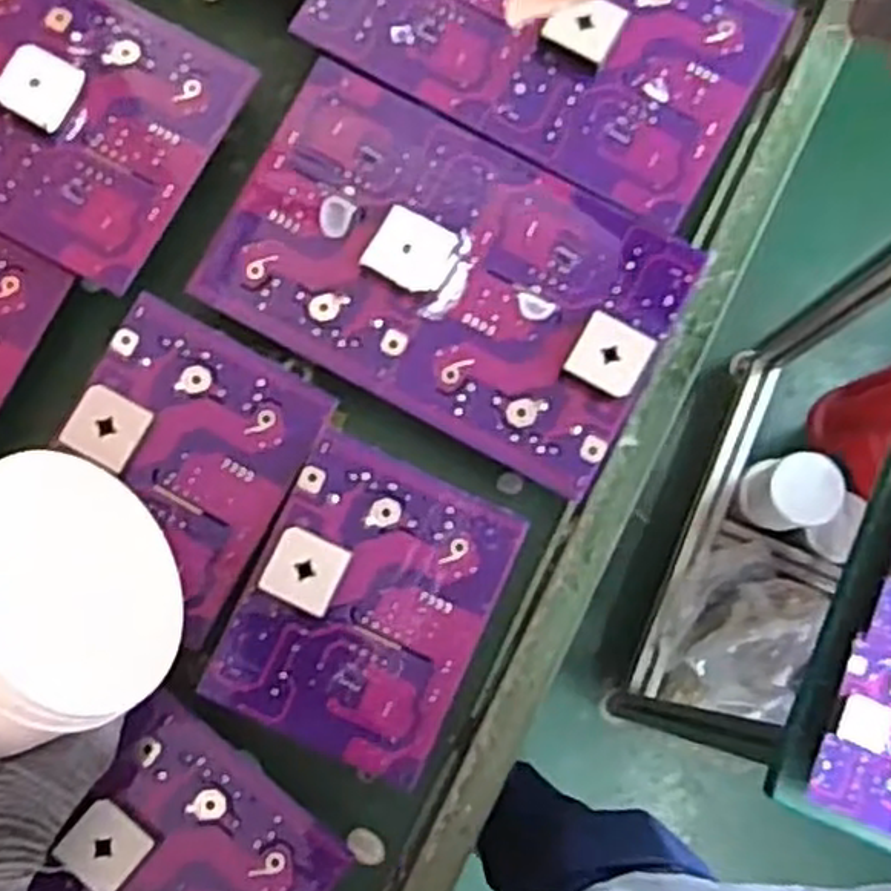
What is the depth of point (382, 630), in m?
0.41
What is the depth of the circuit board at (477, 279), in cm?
43.9
